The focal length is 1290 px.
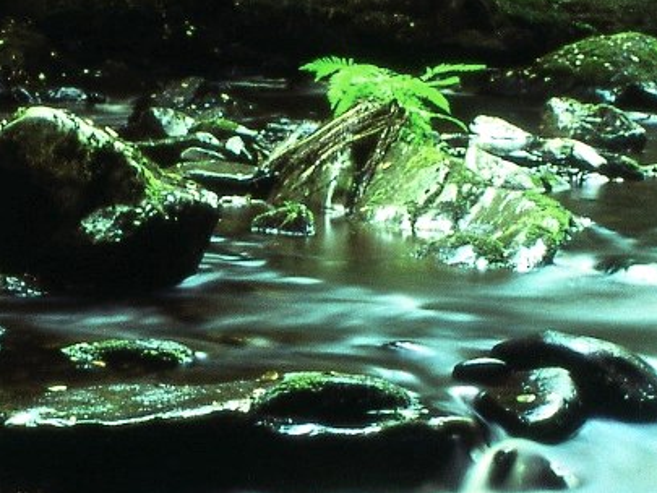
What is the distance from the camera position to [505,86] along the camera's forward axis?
68.9ft

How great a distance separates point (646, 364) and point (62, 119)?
353cm

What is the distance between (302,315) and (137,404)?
2.69m

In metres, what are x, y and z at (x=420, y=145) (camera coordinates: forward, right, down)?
(11.38, 0.75, -0.85)

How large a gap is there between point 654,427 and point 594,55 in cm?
1545

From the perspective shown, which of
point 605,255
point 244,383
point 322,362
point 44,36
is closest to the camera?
point 244,383

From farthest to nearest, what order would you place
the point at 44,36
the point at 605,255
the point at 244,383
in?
the point at 44,36, the point at 605,255, the point at 244,383

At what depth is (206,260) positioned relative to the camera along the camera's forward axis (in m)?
9.22

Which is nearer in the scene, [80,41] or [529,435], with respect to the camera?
[529,435]

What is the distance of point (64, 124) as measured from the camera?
24.9 ft

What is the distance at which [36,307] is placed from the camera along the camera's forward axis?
7479 millimetres

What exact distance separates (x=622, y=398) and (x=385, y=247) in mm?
3742

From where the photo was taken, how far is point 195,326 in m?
7.37

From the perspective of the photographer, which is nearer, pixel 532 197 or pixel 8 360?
pixel 8 360

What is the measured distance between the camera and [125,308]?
25.1ft

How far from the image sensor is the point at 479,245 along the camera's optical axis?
993 cm

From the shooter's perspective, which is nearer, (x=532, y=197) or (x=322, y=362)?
(x=322, y=362)

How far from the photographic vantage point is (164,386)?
5531 millimetres

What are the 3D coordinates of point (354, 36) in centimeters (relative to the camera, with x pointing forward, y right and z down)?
(2292, 37, -358)

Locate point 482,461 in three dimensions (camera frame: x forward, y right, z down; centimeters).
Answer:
(576, 66, 94)

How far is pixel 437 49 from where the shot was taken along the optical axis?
913 inches

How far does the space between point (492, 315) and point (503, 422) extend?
206 centimetres

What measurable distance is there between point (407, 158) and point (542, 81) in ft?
33.8
